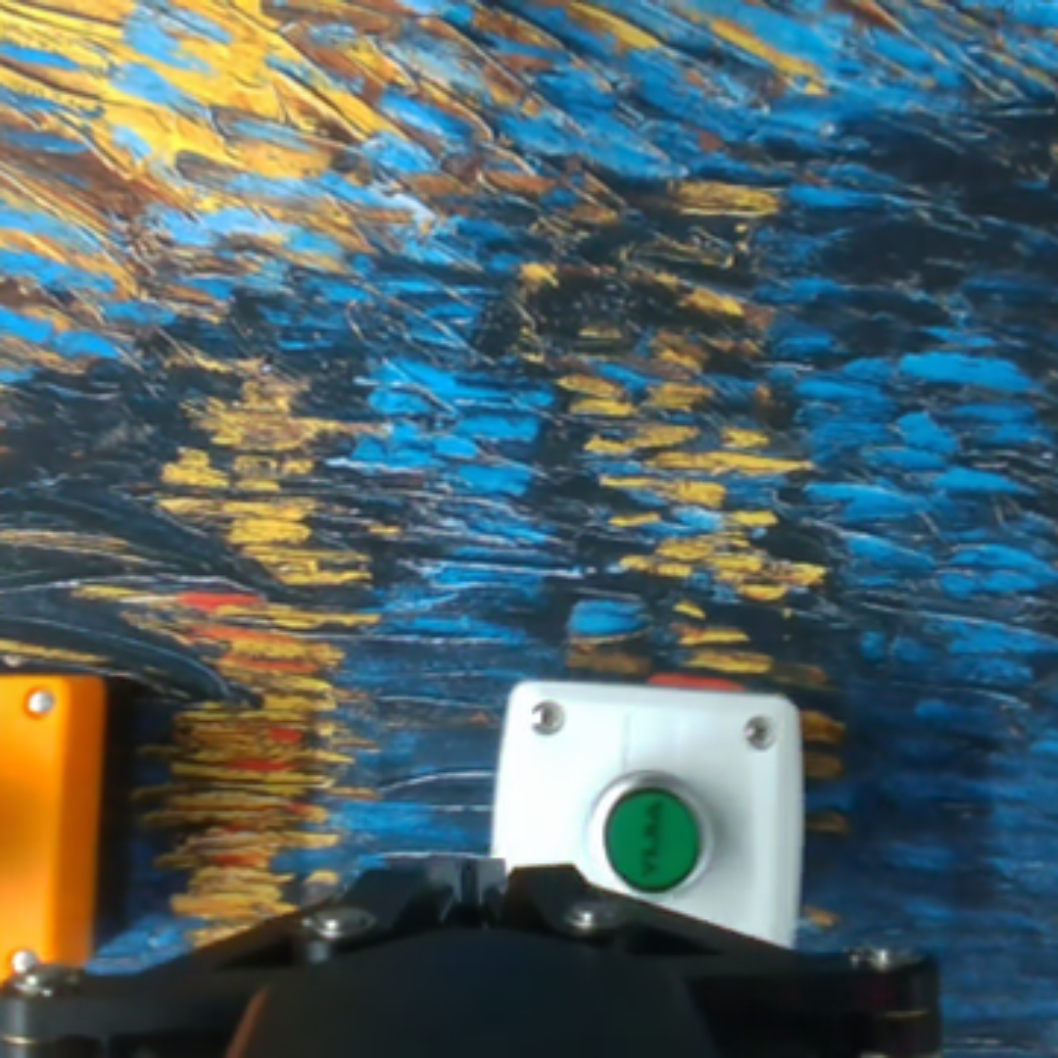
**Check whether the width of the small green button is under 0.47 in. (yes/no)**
no

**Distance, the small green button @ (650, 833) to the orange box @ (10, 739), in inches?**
6.4 in

